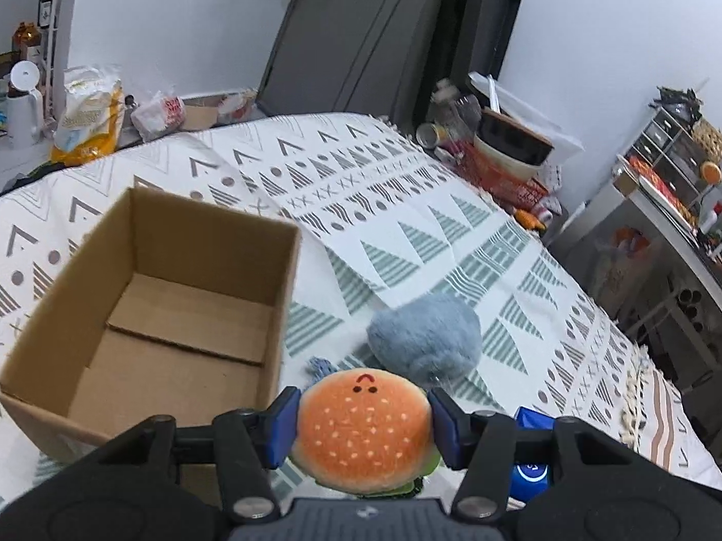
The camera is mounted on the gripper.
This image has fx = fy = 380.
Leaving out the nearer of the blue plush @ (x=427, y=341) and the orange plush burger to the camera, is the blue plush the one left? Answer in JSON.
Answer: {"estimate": "yes"}
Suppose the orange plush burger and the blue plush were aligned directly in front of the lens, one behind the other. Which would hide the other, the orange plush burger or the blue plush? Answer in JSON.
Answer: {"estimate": "the orange plush burger"}
